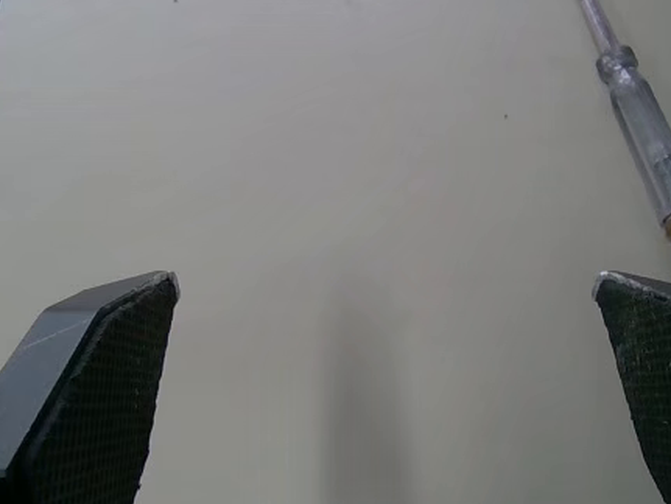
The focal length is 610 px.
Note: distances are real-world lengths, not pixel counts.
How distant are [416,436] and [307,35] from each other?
0.149 metres

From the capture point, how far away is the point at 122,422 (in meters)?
0.077

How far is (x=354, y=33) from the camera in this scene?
220mm

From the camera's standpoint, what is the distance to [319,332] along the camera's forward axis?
0.539 ft

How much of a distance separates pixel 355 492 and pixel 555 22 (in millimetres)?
164

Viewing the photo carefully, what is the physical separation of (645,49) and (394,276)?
0.112 m

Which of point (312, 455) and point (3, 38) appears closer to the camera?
point (312, 455)

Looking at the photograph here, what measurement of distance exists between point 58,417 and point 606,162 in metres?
0.162

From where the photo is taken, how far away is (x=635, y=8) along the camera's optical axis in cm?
20.3

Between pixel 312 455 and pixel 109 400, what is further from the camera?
pixel 312 455

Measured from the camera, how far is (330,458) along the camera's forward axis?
149 millimetres

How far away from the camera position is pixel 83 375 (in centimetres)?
6.6

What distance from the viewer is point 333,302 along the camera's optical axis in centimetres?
16.8

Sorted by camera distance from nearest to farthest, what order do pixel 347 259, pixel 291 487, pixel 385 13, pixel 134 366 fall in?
pixel 134 366, pixel 291 487, pixel 347 259, pixel 385 13

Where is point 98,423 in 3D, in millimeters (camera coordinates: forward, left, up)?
(70, 27, -20)

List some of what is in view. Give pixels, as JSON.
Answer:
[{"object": "clear screwdriver", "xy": [639, 120]}]

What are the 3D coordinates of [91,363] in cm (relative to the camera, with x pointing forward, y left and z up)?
(6.8, 2.7, -1.2)

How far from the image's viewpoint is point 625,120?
0.597 ft
